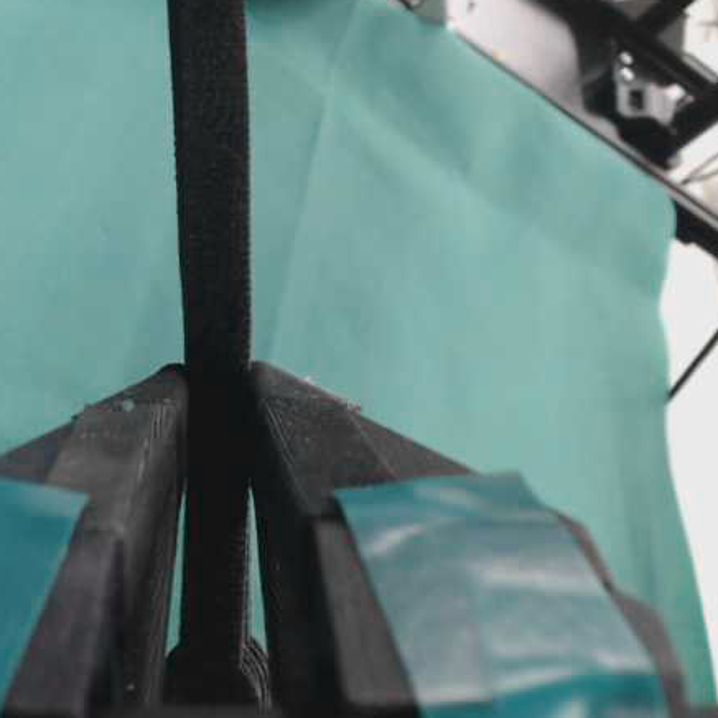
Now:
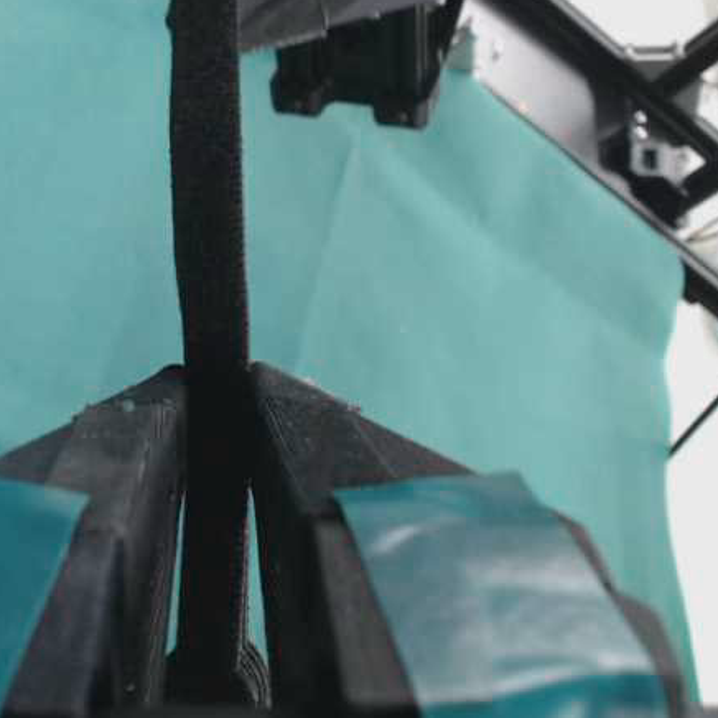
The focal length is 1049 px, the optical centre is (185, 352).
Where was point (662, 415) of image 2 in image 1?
[660, 363]
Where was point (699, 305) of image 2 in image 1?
[695, 246]
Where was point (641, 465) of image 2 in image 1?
[639, 412]
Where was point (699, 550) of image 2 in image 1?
[701, 493]
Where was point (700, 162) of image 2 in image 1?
[689, 99]
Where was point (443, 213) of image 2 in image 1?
[423, 169]
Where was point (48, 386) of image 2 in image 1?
[20, 369]
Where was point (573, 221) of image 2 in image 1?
[559, 168]
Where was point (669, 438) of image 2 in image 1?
[667, 384]
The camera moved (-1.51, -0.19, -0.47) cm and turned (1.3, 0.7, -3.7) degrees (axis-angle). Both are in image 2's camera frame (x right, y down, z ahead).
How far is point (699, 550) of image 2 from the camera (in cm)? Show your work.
Match in image 1: (701, 493)
Lens distortion: small
With the camera's turn undone = (701, 493) rotated by (-1.3, -0.7, 3.7) degrees = (676, 549)
Shift in x = 676 - 699 = -23 px
Pixels from centre = 676 - 185 = 491 px
Depth = (focal length · move right - pixels from centre · move ahead) / shift = (1049 · (-1.51) - 491 · (-0.47)) / (-23) = (-1583.99 - (-230.77)) / (-23) = -1353.22 / (-23) = 58.8 cm
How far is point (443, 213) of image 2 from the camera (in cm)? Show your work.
Match in image 1: (423, 169)
Lens distortion: small
With the camera's turn undone = (423, 169) rotated by (-1.3, -0.7, 3.7) degrees = (419, 209)
Shift in x = 419 - 443 = -24 px
Pixels from centre = 419 - 185 = 234 px
Depth = (focal length · move right - pixels from centre · move ahead) / shift = (1049 · (-1.51) - 234 · (-0.47)) / (-24) = (-1583.99 - (-109.98)) / (-24) = -1474.01 / (-24) = 61.4 cm
